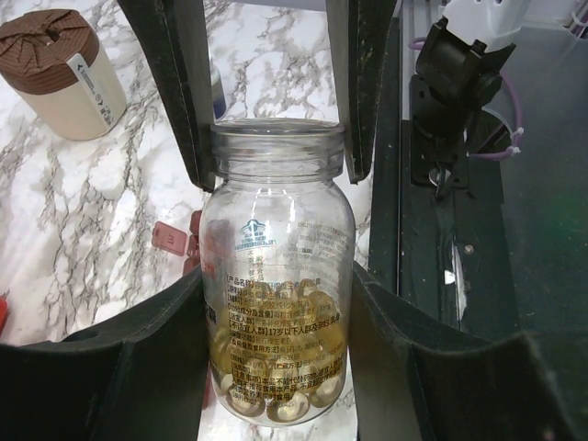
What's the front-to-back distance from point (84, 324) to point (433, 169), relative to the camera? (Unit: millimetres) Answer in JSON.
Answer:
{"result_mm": 94}
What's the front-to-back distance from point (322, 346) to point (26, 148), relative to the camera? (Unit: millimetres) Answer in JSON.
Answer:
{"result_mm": 360}
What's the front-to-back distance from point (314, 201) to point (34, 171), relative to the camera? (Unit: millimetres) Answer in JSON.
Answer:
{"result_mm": 347}
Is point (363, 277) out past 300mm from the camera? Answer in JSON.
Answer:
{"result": false}
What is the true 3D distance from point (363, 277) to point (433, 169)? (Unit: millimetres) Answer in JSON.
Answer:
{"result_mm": 378}
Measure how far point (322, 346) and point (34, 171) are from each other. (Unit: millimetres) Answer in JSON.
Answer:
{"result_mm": 494}
